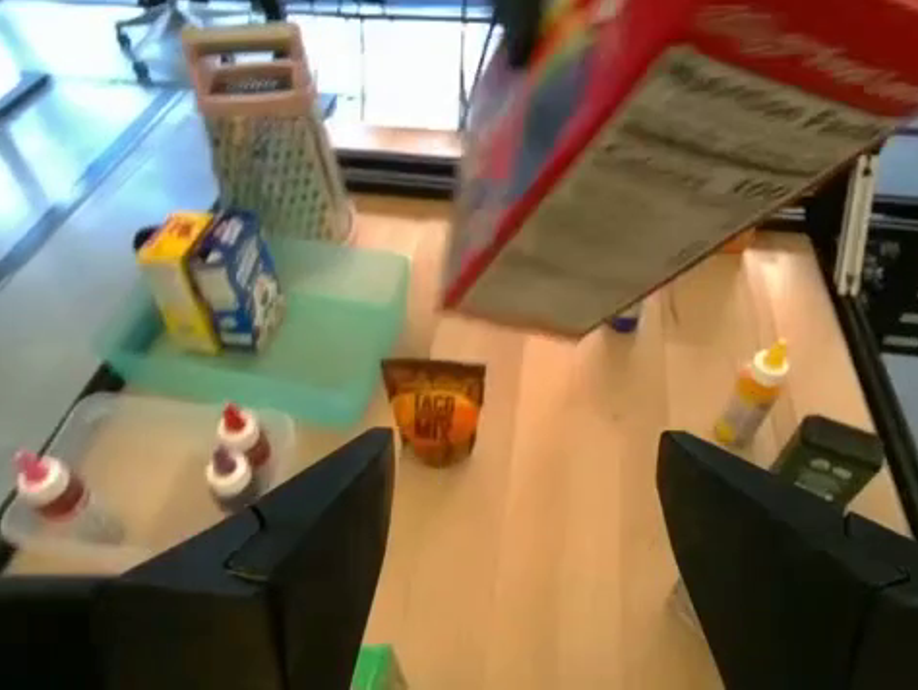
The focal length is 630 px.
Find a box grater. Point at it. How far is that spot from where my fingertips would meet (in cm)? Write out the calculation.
Where the fingertips would meet: pixel (524, 457), depth ≈ 11.0 cm
Box grater: pixel (274, 157), depth ≈ 65.5 cm
Forward = object depth − fingertip depth = 65.5 − 11.0 = 54.5 cm
Right of the fingertips ≈ -21.2 cm
Down from the fingertips ≈ -21.8 cm
Distance = √(forward² + right² + down²) = √(54.5² + (-21.2)² + (-21.8)²) = 62.4 cm
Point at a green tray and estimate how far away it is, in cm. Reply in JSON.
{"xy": [334, 311], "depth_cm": 67.2}
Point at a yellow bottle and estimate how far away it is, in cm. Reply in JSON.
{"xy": [760, 380], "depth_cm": 50.3}
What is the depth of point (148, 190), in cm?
229.1
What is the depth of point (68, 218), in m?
2.19
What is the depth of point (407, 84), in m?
2.63
